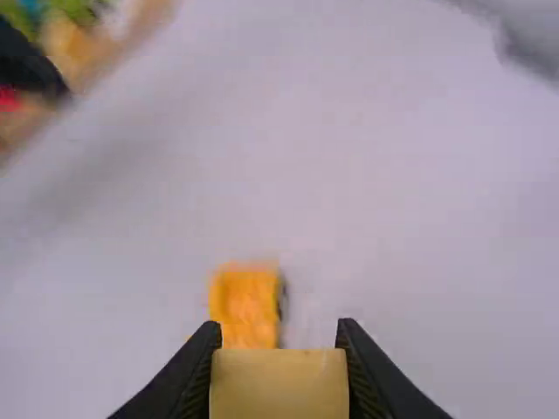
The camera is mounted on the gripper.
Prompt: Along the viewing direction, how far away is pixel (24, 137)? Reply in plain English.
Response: The range from the camera to pixel (24, 137) is 0.402 m.

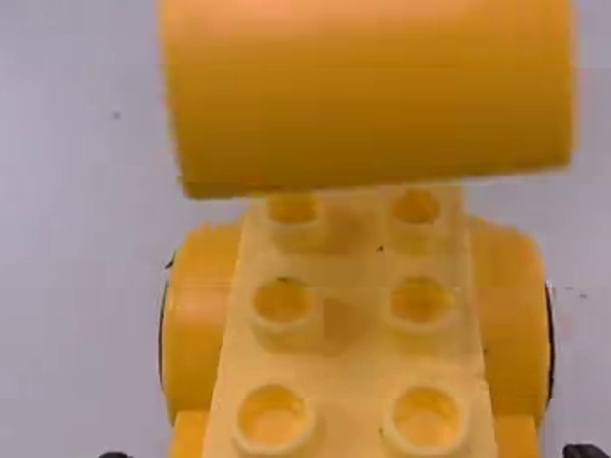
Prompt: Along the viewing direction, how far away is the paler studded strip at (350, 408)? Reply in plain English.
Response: The range from the camera to the paler studded strip at (350, 408) is 0.074 m.

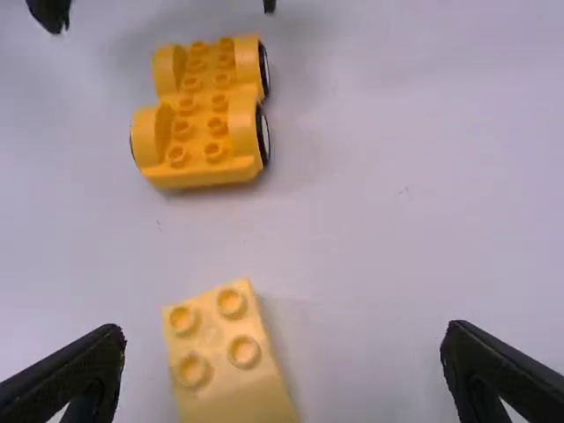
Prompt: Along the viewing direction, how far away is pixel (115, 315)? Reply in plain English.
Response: The range from the camera to pixel (115, 315) is 0.140 m.

